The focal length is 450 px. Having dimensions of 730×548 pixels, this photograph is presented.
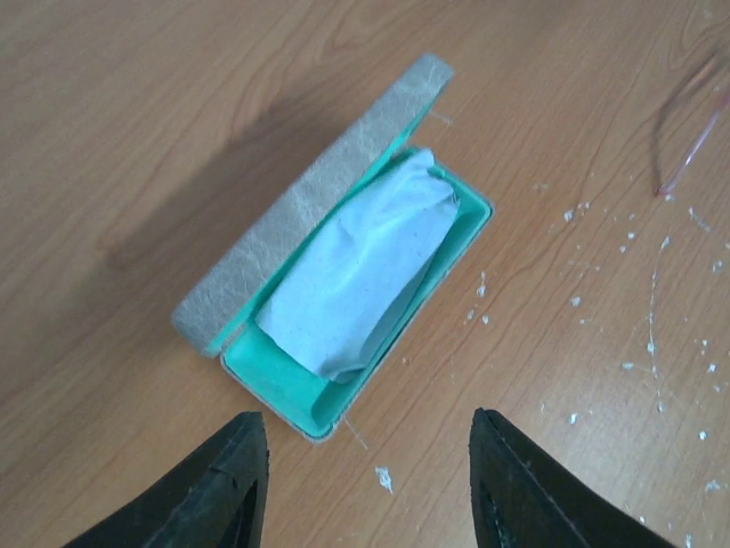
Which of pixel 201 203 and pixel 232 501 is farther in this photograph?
pixel 201 203

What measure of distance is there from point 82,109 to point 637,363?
35.2 cm

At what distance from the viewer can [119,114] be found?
254 mm

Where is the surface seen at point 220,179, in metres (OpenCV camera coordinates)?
(-0.080, -0.054, 0.252)

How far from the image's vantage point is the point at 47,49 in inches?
10.18

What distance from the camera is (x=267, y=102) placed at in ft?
0.892

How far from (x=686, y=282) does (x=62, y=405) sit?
359 mm

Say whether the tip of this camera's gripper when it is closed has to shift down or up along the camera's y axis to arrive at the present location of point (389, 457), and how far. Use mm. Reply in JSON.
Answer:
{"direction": "down", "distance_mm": 56}

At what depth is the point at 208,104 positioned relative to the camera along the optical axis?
26.5 centimetres

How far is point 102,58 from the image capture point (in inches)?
10.33

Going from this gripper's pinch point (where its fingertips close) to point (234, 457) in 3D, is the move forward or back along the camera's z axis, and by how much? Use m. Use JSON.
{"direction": "back", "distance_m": 0.019}

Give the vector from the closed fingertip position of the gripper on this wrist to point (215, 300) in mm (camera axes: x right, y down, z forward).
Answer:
(-51, -26, 56)

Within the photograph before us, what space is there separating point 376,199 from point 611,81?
0.218 m

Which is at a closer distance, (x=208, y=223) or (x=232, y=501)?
(x=232, y=501)

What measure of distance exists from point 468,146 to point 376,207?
89 mm

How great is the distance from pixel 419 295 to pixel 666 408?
0.159 metres

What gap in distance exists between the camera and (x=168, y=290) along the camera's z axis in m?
0.230

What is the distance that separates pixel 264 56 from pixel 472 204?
162 millimetres

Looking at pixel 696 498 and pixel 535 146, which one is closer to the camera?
pixel 696 498

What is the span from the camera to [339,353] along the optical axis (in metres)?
0.230

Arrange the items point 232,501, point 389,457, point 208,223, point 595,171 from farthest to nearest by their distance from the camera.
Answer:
1. point 595,171
2. point 208,223
3. point 389,457
4. point 232,501

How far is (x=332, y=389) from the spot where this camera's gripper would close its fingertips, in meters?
0.131

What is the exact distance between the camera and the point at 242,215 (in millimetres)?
248

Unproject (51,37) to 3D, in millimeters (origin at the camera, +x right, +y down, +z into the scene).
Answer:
(-183, -141, 261)

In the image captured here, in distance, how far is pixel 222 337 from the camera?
0.156 m

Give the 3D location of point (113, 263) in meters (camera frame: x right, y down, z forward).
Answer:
(-0.128, -0.006, 0.230)

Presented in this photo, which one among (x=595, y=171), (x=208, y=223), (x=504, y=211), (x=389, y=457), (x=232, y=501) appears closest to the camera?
(x=232, y=501)
